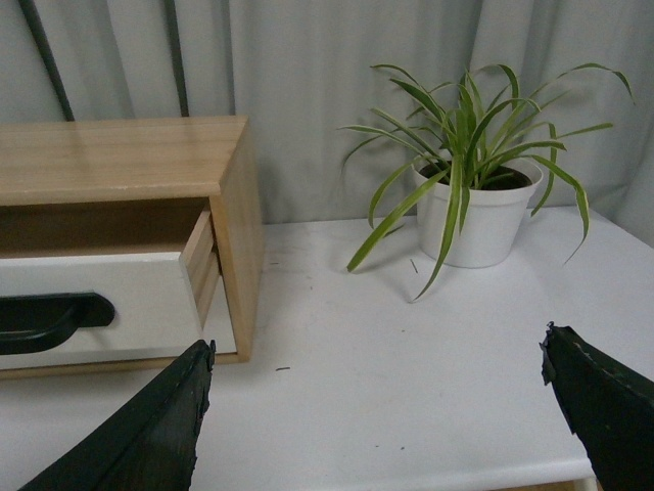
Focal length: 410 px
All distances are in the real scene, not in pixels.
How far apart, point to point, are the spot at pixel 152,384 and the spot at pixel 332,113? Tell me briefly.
Somewhere around 63.5 cm.

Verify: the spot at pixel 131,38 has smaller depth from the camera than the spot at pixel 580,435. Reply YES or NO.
NO

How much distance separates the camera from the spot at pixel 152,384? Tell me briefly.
Approximately 8.1 cm.

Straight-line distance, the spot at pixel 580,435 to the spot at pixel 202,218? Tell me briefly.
About 32.4 cm.

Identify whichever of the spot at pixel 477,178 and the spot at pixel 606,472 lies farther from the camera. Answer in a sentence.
It's the spot at pixel 477,178.

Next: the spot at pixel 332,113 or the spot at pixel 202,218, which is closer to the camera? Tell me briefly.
Closer: the spot at pixel 202,218

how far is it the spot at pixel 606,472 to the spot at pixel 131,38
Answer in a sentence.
My estimate is 67.9 cm.

